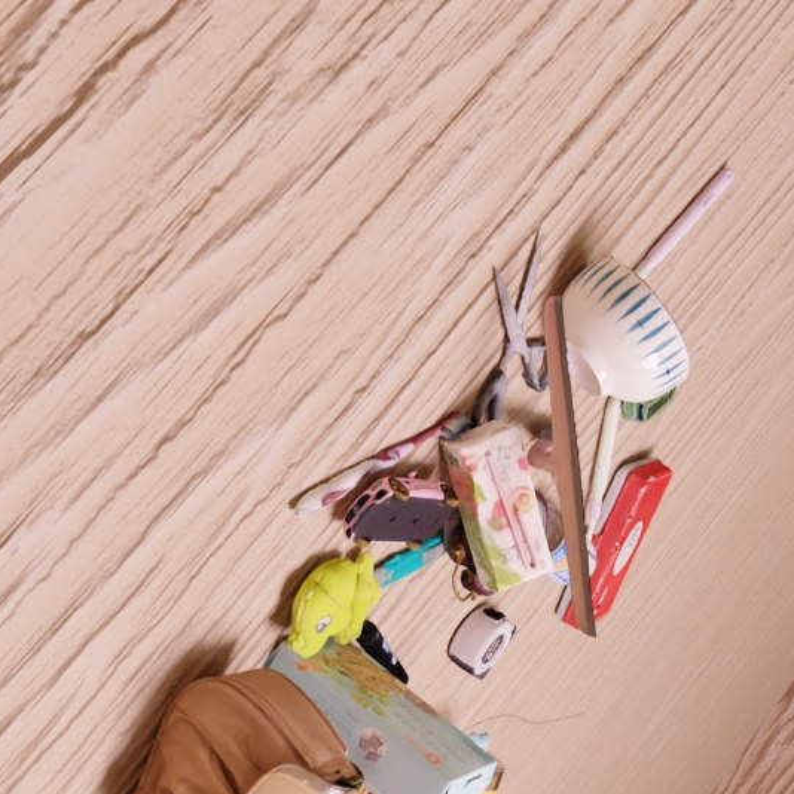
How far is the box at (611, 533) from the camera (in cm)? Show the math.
Edges: (652, 457), (574, 626)
Physical size across the view ≈ 19.8 cm
Size in the image = √((652 − 574)² + (626 − 457)²) = 186 px
Focal length ≈ 1360 px
Distance = focal length × physical size ÷ size in the image = 1360 × 19.8 ÷ 186 = 144.8 cm
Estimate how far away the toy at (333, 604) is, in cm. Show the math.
Edges: (369, 553), (298, 656)
Physical size across the view ≈ 9.2 cm
Size in the image = √((369 − 298)² + (656 − 553)²) = 125 px
Distance = focal length × physical size ÷ size in the image = 1360 × 9.2 ÷ 125 = 100.1 cm
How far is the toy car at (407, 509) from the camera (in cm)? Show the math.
Edges: (344, 514), (457, 514)
Physical size across the view ≈ 8.3 cm
Size in the image = 457 − 344 = 113 px
Distance = focal length × physical size ÷ size in the image = 1360 × 8.3 ÷ 113 = 99.9 cm
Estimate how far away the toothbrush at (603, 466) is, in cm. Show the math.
Edges: (614, 398), (590, 534)
Physical size across the view ≈ 13.4 cm
Size in the image = √((614 − 590)² + (534 − 398)²) = 138 px
Distance = focal length × physical size ÷ size in the image = 1360 × 13.4 ÷ 138 = 132.1 cm
